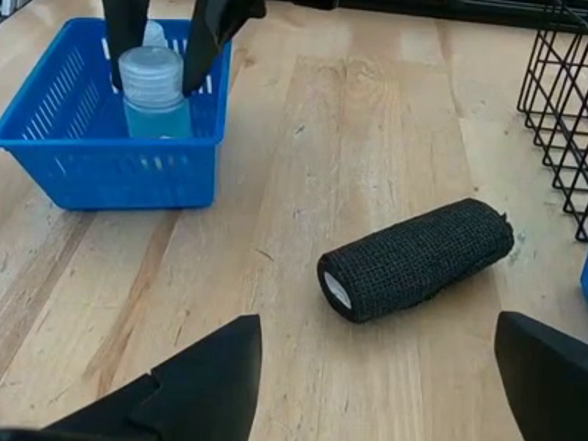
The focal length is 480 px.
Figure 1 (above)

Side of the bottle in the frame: left.
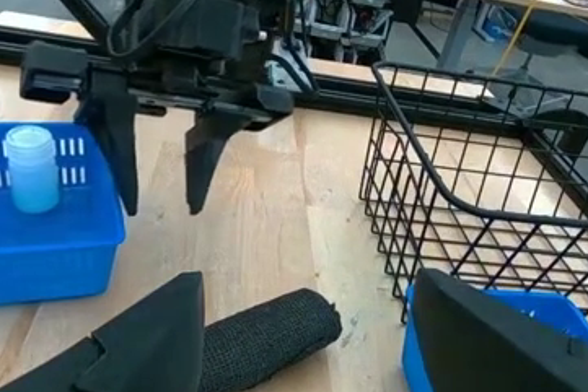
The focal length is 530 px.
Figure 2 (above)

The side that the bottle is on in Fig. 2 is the left.
